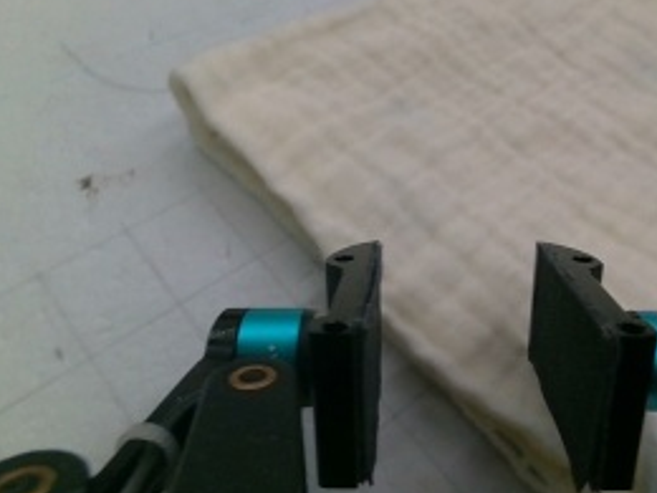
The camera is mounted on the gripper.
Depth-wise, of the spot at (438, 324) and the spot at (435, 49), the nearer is the spot at (438, 324).
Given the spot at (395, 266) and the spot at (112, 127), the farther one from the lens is the spot at (112, 127).
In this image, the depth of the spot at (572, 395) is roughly 8 cm.
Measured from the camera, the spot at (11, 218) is 14 cm away.
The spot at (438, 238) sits 13 cm from the camera.
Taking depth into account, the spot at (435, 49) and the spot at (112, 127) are 9 cm apart.
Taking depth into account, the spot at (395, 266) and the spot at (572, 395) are 5 cm apart.
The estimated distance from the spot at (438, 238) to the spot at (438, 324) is 2 cm.
